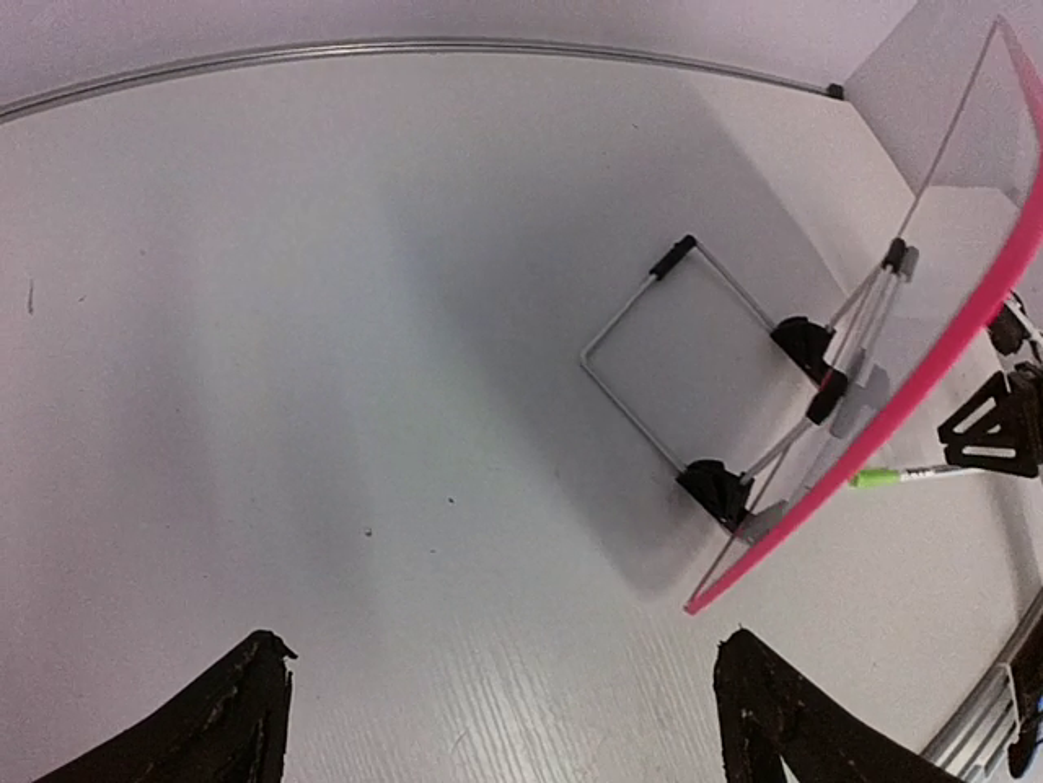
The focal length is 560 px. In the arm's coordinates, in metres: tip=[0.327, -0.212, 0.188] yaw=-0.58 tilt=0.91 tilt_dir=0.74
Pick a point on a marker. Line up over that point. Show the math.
Marker: pixel (874, 477)
Spot straight below the gripper: (397, 631)
Error right in the picture: about 0.358 m
Error up in the picture: about 0.091 m
Picture right, in the arm's axes = (cos(yaw), sin(yaw)) = (cos(-0.58), sin(-0.58)) = (0.836, -0.548)
Picture up, in the arm's axes = (-sin(yaw), cos(yaw)) = (0.548, 0.836)
Move = error right * picture right + error up * picture up = 0.358 * (0.836, -0.548) + 0.091 * (0.548, 0.836) = (0.349, -0.120) m
Target = tip + move = (0.327, -0.212) + (0.349, -0.120) = (0.676, -0.332) m
Length of the move = sqrt(0.349^2 + (-0.120)^2) = 0.369 m
Lined up before the move (within 0.02 m)? 0.369 >= 0.02, so no
